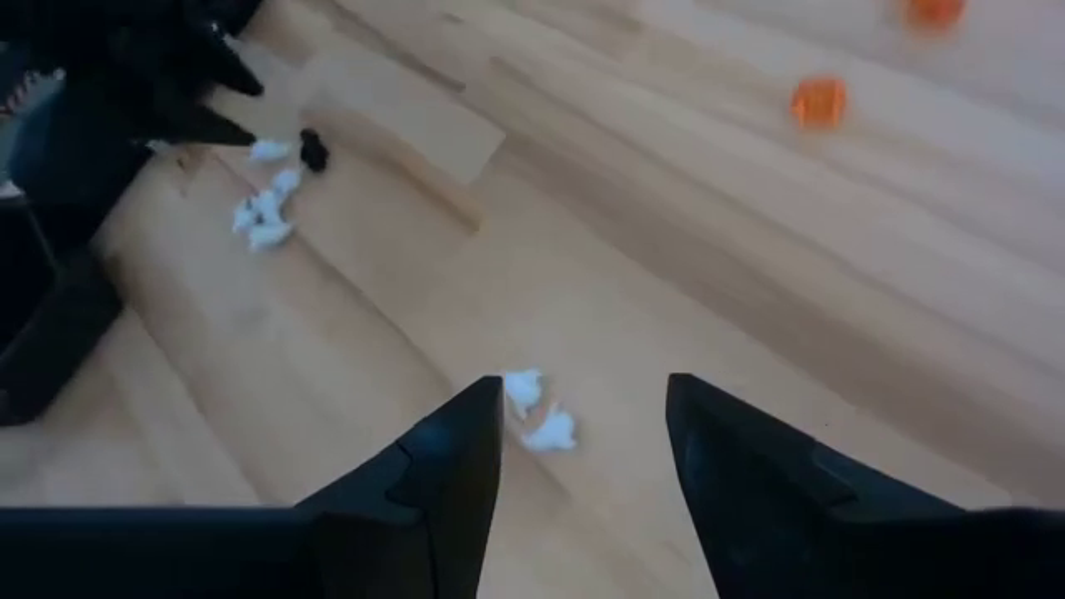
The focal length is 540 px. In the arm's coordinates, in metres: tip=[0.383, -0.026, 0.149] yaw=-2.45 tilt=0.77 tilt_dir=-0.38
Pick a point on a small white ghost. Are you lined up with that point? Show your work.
Small white ghost: pixel (553, 438)
Spot straight below the gripper: (702, 436)
Offset right in the image ≈ -0.068 m
Offset up in the image ≈ -0.001 m
Image right, in the arm's axes = (cos(yaw), sin(yaw)) = (cos(-2.45), sin(-2.45)) = (-0.770, -0.638)
Image up, in the arm's axes = (-sin(yaw), cos(yaw)) = (0.638, -0.770)
Move = offset right × image right + offset up × image up = -0.068 × (-0.770, -0.638) + (-0.001) × (0.638, -0.770) = (0.052, 0.044) m
Goal = tip + move = (0.383, -0.026) + (0.052, 0.044) = (0.435, 0.018) m
Distance to move = √(0.052² + 0.044²) = 0.068 m
Lined up (within 0.02 m)? 0.068 ≥ 0.02, so no
